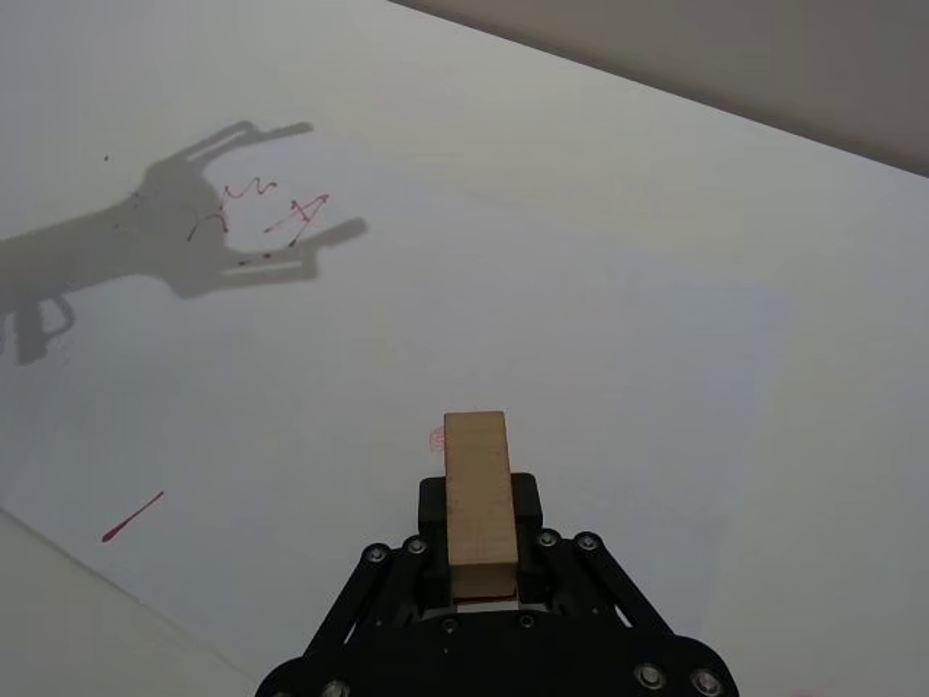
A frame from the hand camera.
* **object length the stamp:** 5.1 centimeters.
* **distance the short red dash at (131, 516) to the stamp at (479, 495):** 11.3 centimeters.
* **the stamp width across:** 1.8 centimeters.
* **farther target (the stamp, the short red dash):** The short red dash.
